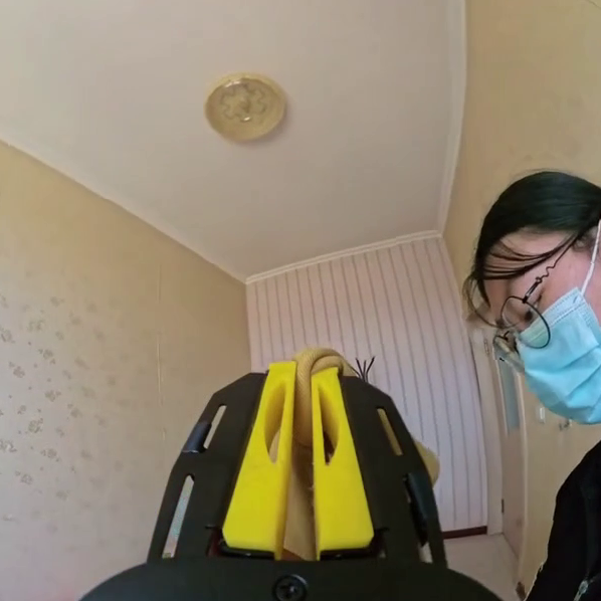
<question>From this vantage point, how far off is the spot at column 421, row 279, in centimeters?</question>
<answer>Around 226.5 cm.</answer>
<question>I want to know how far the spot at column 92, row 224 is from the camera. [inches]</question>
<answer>Around 48.1 in.</answer>
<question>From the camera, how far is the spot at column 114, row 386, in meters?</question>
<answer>Around 1.120 m.</answer>
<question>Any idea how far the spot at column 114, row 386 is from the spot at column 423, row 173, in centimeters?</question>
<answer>Around 214.5 cm.</answer>
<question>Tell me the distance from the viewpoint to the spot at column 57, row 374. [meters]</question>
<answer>Around 0.870 m.</answer>
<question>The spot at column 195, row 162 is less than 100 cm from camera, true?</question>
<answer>No.</answer>
